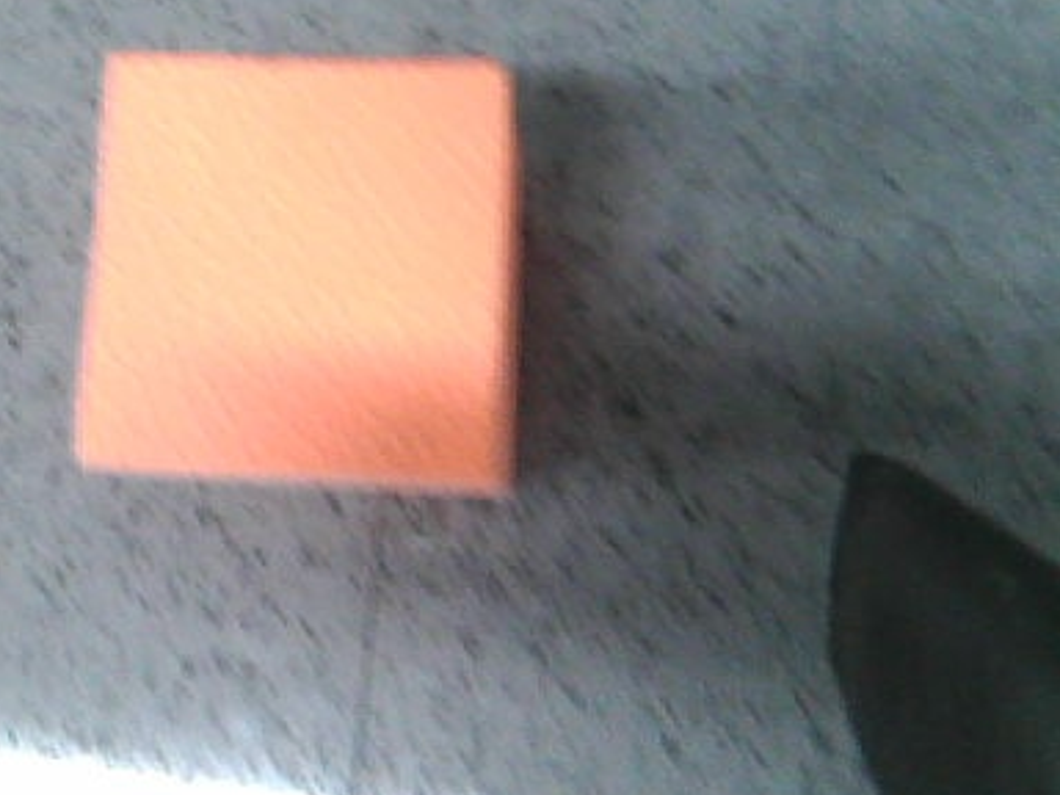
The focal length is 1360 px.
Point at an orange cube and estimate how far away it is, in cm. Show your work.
Pixel: (305, 274)
Edge pixels: (93, 265), (518, 277)
Span in the image = √((518 - 93)² + (277 - 265)²) = 425 px
True span ≈ 6.2 cm
Distance from the camera = focal length · true span / span in the image = 1360 · 6.2 / 425 = 19.8 cm
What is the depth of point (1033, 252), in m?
0.241
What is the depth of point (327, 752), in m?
0.236
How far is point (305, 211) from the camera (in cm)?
19.6
